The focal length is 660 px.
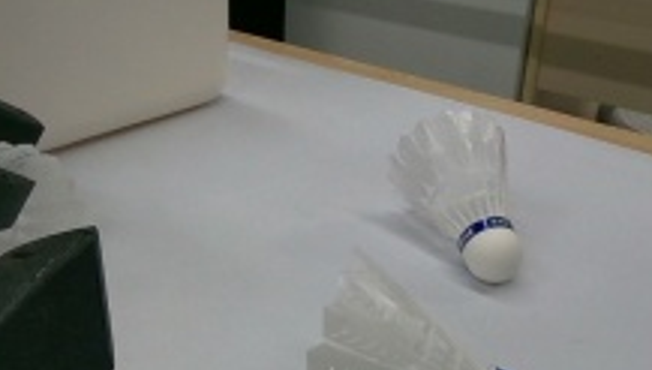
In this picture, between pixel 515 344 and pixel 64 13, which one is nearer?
pixel 515 344

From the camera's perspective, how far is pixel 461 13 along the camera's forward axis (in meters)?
1.572

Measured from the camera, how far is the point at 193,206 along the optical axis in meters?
0.349

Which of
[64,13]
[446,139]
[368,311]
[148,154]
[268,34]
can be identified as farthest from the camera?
[268,34]

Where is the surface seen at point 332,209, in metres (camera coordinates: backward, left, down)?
(-0.349, -0.004, 0.013)

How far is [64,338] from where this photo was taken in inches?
3.12

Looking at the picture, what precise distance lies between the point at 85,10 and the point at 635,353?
1.099 feet

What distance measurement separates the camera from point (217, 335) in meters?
0.253

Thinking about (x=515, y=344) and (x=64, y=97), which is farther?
(x=64, y=97)

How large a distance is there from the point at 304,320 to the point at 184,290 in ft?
0.181

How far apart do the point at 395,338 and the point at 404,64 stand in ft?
5.161

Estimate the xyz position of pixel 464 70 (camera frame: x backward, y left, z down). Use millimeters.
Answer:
(-1619, -344, -282)

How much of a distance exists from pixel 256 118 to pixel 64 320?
395 millimetres

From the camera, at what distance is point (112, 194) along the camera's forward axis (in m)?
0.359

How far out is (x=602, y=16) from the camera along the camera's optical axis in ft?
4.605

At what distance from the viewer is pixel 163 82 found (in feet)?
1.462

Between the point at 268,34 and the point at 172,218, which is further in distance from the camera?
the point at 268,34

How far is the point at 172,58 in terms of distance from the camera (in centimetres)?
44.3

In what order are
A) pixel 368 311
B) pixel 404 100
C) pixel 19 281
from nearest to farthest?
pixel 19 281 < pixel 368 311 < pixel 404 100

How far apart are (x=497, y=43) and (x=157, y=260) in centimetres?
138.6

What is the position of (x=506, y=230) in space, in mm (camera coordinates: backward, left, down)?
(-279, -78, 20)

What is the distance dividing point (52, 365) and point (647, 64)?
1513 millimetres

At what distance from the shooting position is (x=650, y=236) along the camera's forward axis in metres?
0.327
